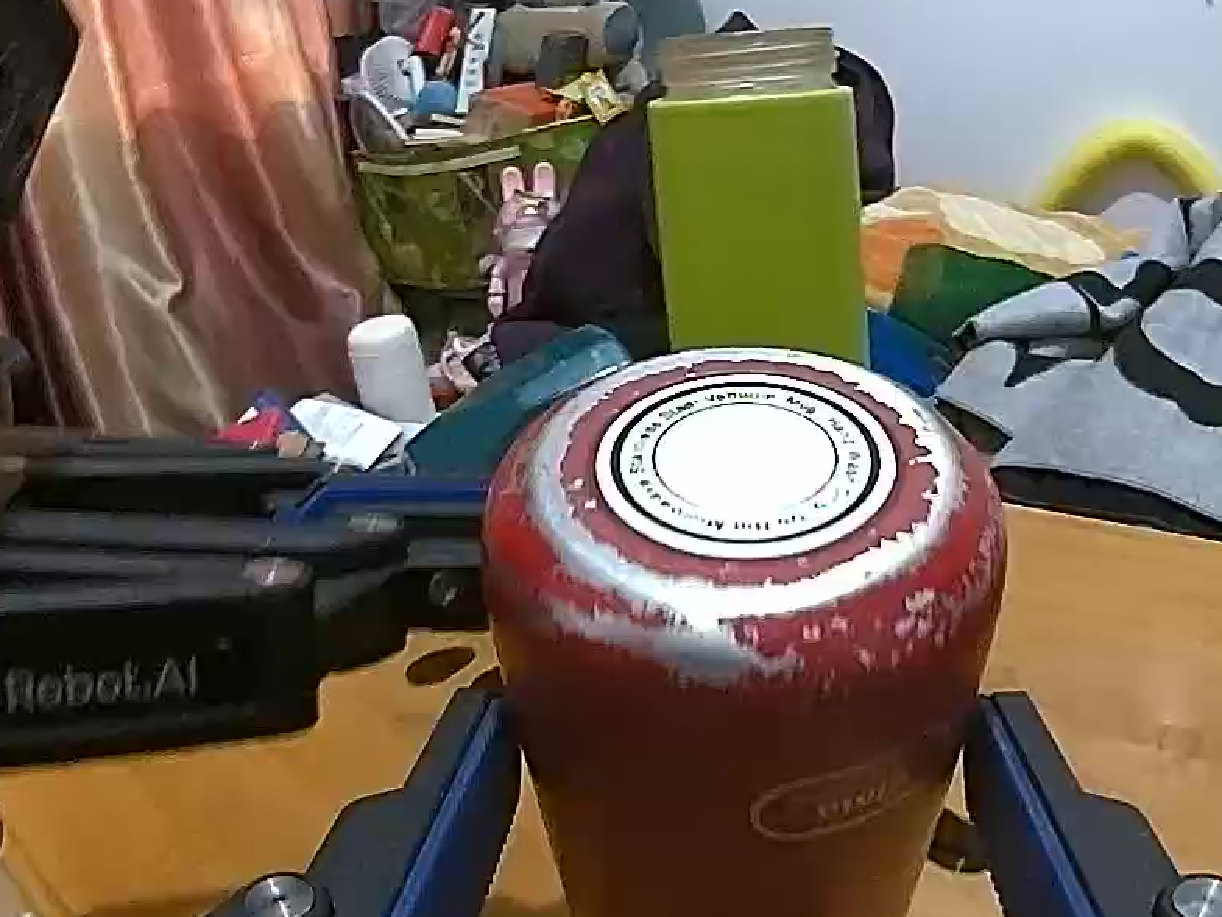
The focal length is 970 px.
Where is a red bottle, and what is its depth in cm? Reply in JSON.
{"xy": [739, 555], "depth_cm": 9.6}
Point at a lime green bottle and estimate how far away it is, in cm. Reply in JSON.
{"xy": [748, 127], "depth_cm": 25.6}
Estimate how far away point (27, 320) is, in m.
1.43
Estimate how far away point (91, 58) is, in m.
1.40
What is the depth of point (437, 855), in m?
0.09
